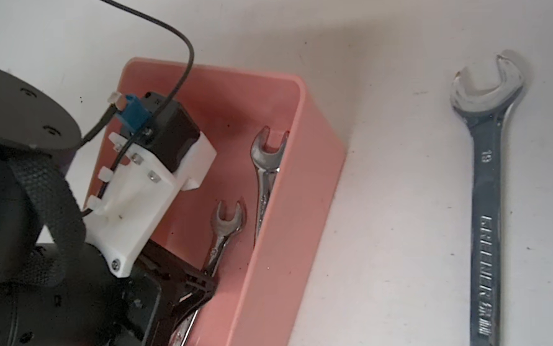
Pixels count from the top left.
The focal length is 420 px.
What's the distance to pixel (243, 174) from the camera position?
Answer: Somewhere near 0.331 m.
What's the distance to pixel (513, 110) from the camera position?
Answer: Somewhere near 0.256 m.
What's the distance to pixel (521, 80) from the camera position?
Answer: Somewhere near 0.254 m.
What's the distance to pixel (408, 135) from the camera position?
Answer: Somewhere near 0.280 m.
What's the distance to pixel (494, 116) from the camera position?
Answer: Somewhere near 0.255 m.
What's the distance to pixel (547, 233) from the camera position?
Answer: Somewhere near 0.232 m.
